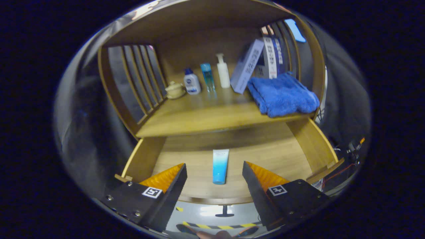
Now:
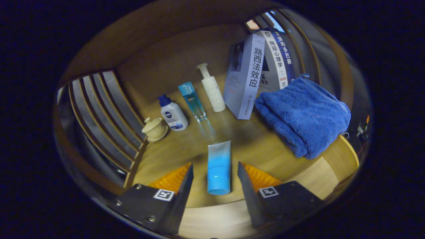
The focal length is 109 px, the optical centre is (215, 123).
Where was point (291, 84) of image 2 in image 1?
[277, 77]
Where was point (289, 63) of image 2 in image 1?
[280, 63]
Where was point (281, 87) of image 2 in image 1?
[270, 78]
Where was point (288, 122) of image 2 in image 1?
[258, 92]
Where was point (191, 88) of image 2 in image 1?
[208, 68]
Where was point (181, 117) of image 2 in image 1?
[197, 85]
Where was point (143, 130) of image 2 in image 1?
[166, 89]
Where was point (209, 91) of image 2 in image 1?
[220, 72]
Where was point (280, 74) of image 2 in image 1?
[271, 69]
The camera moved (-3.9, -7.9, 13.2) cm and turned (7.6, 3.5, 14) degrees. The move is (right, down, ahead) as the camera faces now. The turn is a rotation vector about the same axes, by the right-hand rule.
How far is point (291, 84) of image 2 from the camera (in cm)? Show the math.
Same point in image 1: (277, 77)
Lens distortion: too large to triangulate
Depth by eye ≈ 20.7 cm
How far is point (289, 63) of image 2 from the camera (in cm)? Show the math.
Same point in image 1: (280, 63)
Lens distortion: too large to triangulate
Depth by eye ≈ 18.4 cm
